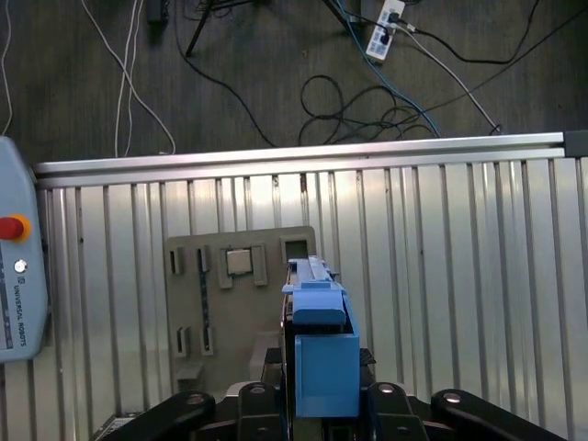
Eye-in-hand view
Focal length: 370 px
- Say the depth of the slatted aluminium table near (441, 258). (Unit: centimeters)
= 52.1
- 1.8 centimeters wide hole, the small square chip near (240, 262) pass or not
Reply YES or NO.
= NO
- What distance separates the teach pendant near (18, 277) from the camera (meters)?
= 0.470
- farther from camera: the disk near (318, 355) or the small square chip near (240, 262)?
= small square chip
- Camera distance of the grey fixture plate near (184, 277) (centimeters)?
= 50.3
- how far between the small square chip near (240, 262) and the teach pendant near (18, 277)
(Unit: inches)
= 11.3
